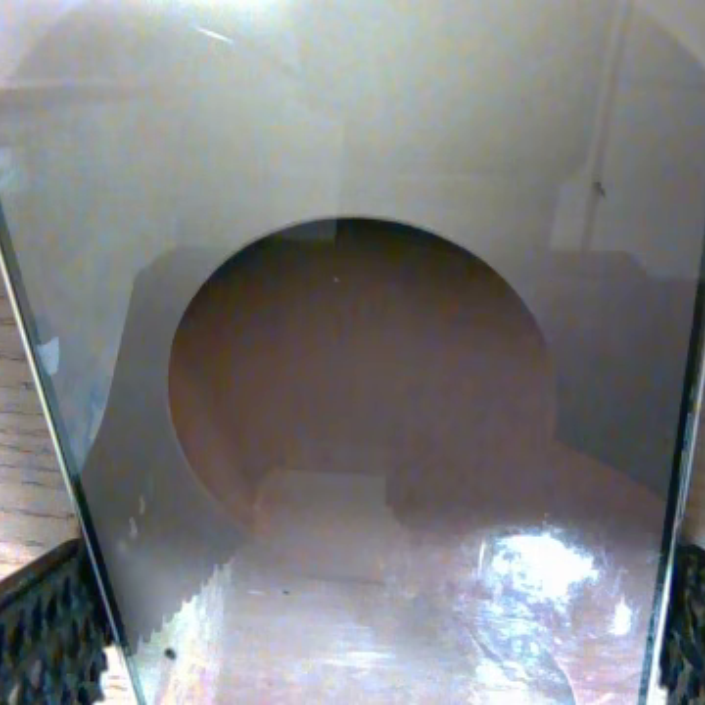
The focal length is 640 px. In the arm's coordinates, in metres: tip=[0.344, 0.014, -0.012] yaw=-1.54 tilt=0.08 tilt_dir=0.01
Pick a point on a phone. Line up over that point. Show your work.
Phone: pixel (359, 208)
Where the gripper would land: (394, 578)
Gap right in the image ≈ -0.004 m
Gap up in the image ≈ 0.056 m
Image right, in the arm's axes = (cos(yaw), sin(yaw)) = (cos(-1.54), sin(-1.54)) = (0.031, -1.000)
Image up, in the arm's axes = (-sin(yaw), cos(yaw)) = (1.000, 0.031)
Move = gap right · image right + gap up · image up = -0.004 · (0.031, -1.000) + 0.056 · (1.000, 0.031) = (0.056, 0.006) m
New position = tip + move = (0.344, 0.014) + (0.056, 0.006) = (0.400, 0.020) m
Distance to move = √(0.056² + 0.006²) = 0.056 m
Lined up before moving (within 0.02 m)? 0.056 ≥ 0.02, so no
